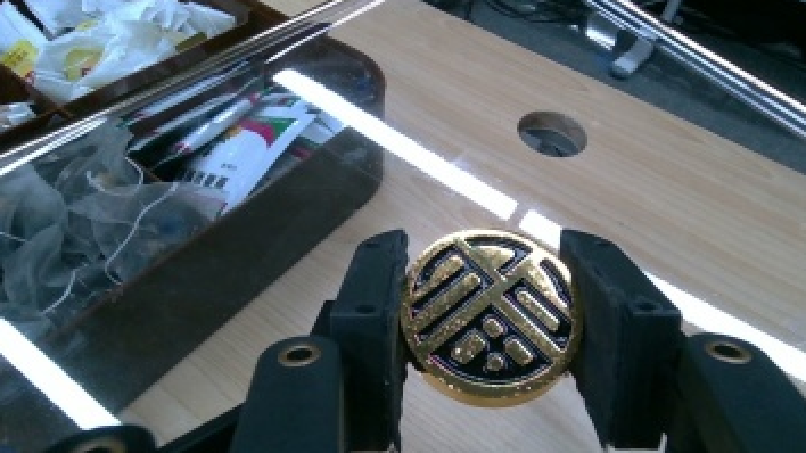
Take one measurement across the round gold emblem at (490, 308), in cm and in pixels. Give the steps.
Actual span: about 3.1 cm
Edges: (490, 231), (490, 406)
Span in pixels = 406 - 231 = 175 px
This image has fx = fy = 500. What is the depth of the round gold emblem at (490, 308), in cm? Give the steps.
Depth = focal length * actual span / span in pixels = 500 * 3.1 / 175 = 8.9 cm
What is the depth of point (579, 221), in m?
0.302
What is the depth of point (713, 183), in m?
0.335
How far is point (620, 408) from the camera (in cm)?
7.5
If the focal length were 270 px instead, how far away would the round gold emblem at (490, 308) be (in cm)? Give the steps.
Depth = focal length * actual span / span in pixels = 270 * 3.1 / 175 = 4.8 cm
